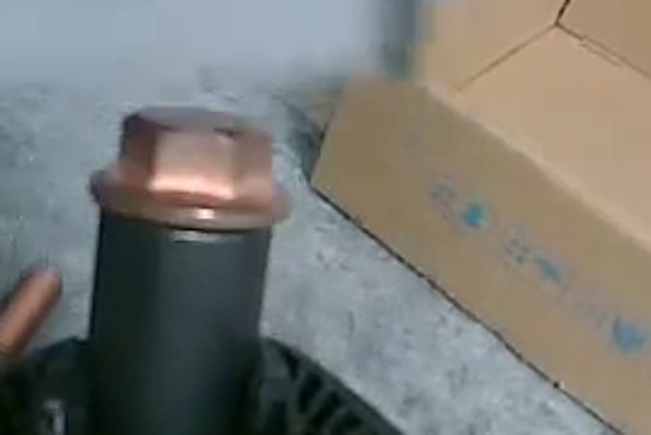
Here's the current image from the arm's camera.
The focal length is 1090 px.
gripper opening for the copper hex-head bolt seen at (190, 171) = 17 millimeters
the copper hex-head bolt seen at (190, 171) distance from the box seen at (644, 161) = 269 millimeters
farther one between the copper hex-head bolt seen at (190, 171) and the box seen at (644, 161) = the box
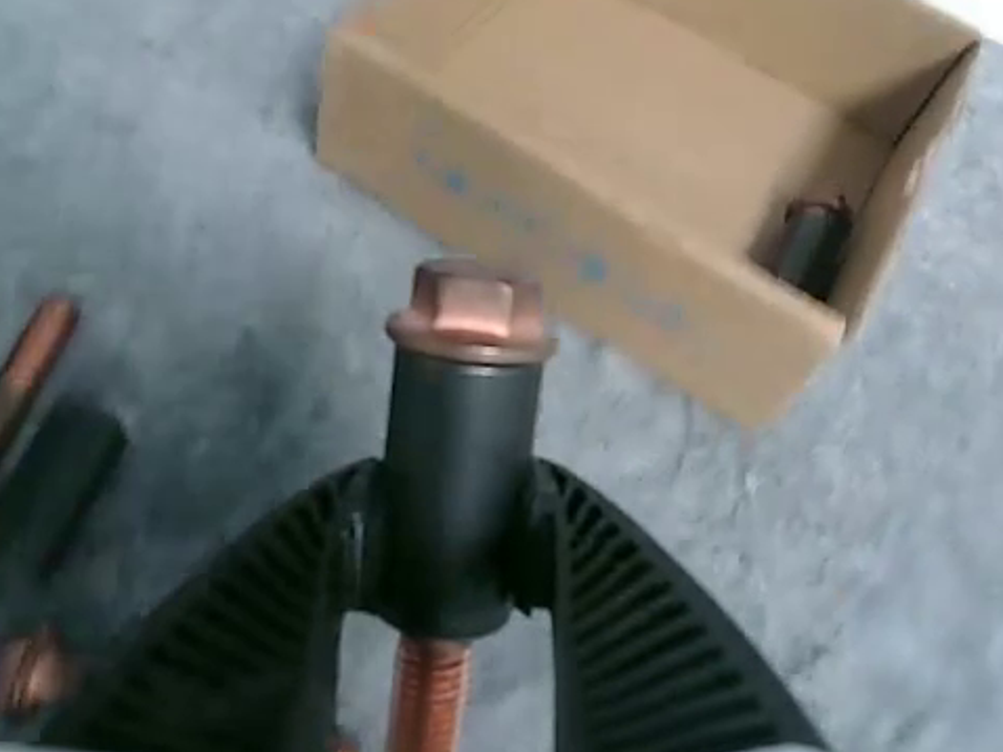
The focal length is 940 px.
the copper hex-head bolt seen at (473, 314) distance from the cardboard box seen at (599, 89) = 232 millimeters
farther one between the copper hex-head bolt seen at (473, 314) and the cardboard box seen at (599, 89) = the cardboard box
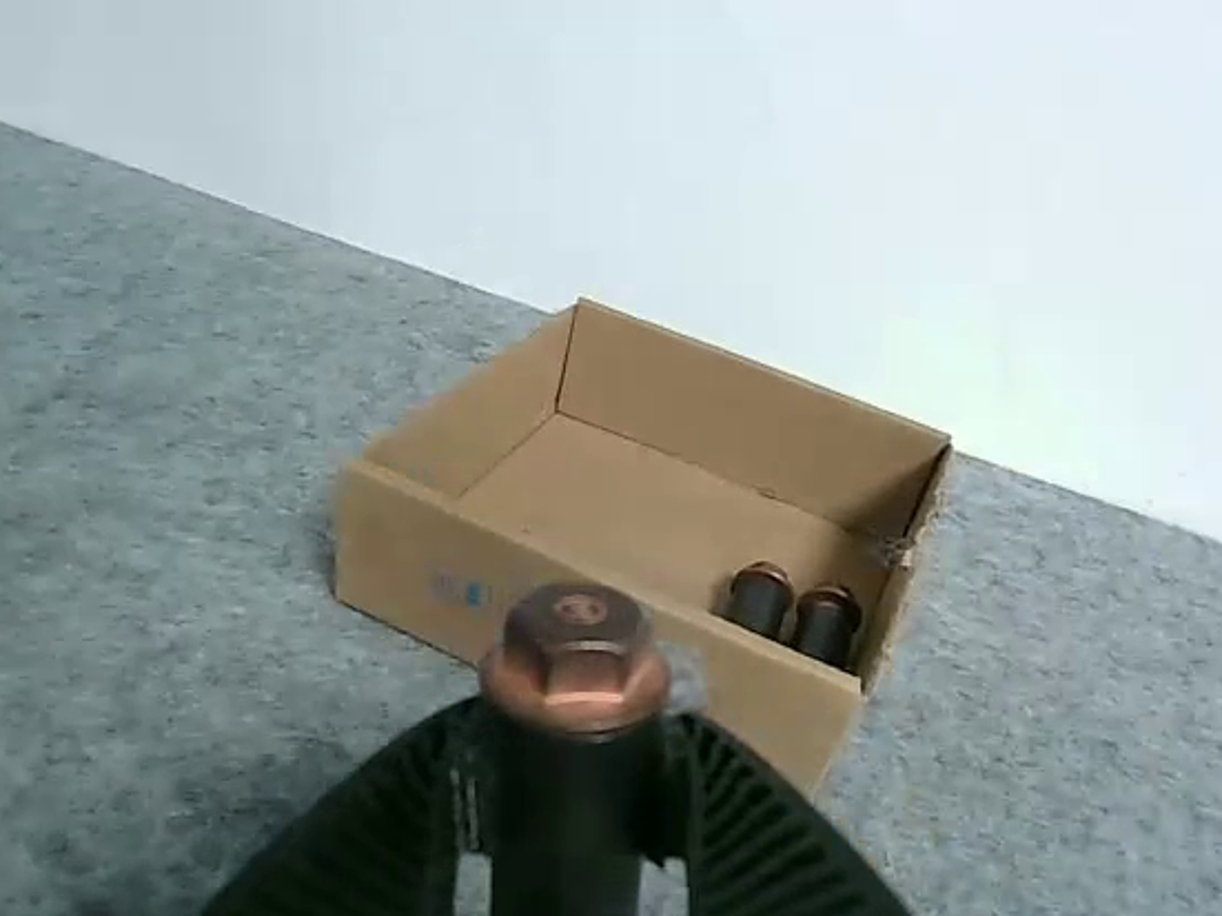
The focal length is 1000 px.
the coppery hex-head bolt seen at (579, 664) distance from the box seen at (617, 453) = 289 millimeters
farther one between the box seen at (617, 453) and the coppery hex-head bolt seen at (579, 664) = the box
